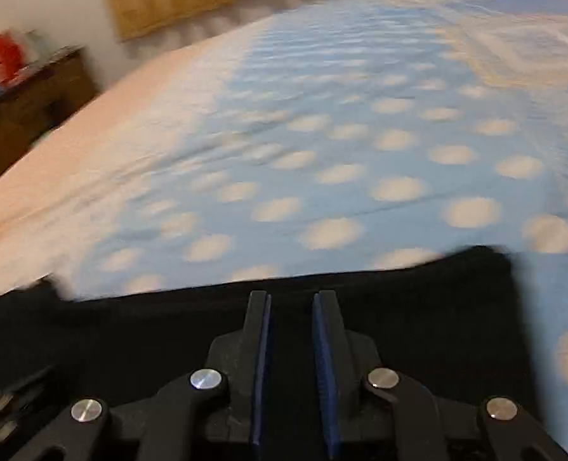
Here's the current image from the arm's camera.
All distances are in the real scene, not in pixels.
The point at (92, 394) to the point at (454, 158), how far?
approx. 290 millimetres
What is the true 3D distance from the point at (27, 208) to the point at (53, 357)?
approx. 369 millimetres
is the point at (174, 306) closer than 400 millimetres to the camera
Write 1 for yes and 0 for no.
1
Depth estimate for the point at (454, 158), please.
approx. 270 millimetres
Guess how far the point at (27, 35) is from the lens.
approx. 1959 millimetres
